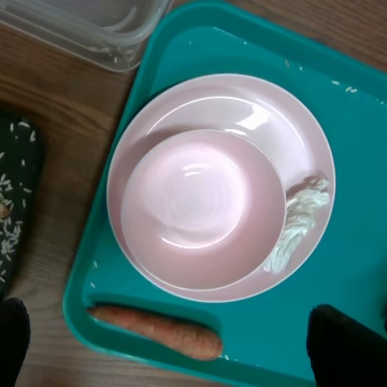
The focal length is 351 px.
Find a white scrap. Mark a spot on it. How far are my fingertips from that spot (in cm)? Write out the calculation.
Where the fingertips would meet: at (166, 318), depth ≈ 9.5 cm
White scrap: at (297, 219), depth ≈ 28.9 cm
Ahead = object depth - fingertip depth = 28.9 - 9.5 = 19.4 cm
Right of the fingertips ≈ 10.7 cm
Down from the fingertips ≈ -1.3 cm
Distance = sqrt(ahead^2 + right^2 + down^2) = sqrt(19.4^2 + 10.7^2 + (-1.3)^2) = 22.2 cm
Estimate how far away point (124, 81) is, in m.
0.274
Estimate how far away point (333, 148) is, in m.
0.302
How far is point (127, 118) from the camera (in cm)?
26.6
